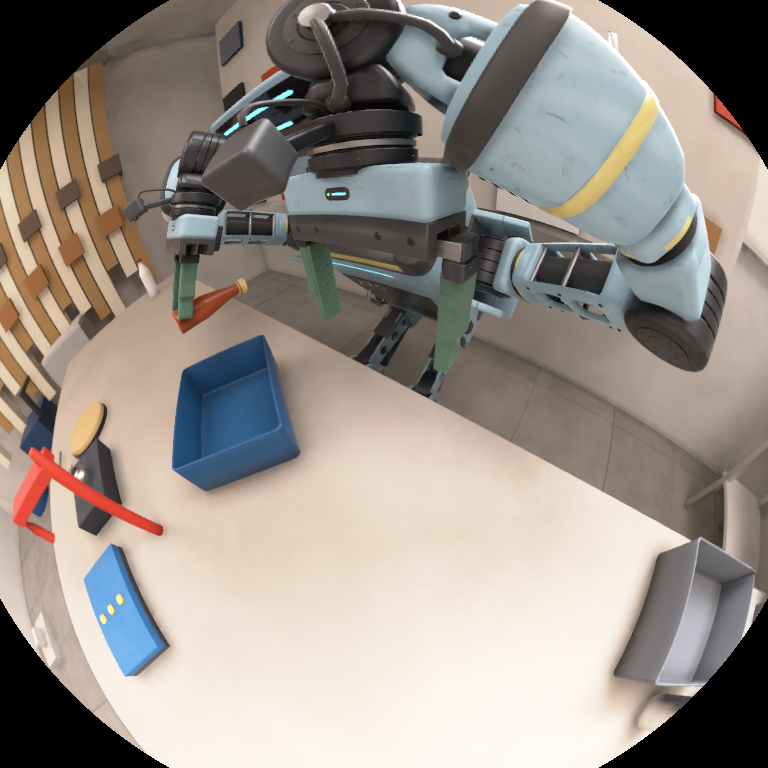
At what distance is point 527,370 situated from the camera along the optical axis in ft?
4.58

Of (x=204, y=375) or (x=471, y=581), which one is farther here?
(x=204, y=375)

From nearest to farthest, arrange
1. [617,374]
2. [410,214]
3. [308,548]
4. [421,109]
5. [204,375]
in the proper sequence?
[410,214] → [308,548] → [204,375] → [421,109] → [617,374]

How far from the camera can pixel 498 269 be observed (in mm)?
358

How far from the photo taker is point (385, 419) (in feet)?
1.31

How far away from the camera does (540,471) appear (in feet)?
1.04

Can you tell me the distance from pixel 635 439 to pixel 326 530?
166.3 cm

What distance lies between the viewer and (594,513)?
0.26 meters

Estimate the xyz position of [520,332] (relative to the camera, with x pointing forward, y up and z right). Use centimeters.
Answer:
(137.0, 29.7, 78.6)

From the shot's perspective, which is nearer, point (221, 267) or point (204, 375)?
point (204, 375)

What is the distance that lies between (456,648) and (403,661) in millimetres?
61

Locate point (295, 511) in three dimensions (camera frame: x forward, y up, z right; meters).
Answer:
(0.309, -0.168, -0.117)

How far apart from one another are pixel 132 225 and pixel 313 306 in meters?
1.71

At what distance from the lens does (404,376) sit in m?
1.43

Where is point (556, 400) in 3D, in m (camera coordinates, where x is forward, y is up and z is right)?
(1.239, -0.090, 0.945)

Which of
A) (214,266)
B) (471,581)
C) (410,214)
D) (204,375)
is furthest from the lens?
(214,266)

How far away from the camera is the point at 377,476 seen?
1.111 feet

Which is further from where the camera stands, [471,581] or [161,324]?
[161,324]

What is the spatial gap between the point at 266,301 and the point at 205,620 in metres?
2.37

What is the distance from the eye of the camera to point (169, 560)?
9.53 inches

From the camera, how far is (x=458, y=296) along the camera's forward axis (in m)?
0.13

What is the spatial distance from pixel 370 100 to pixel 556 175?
8.8cm

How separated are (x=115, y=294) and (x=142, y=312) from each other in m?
1.08
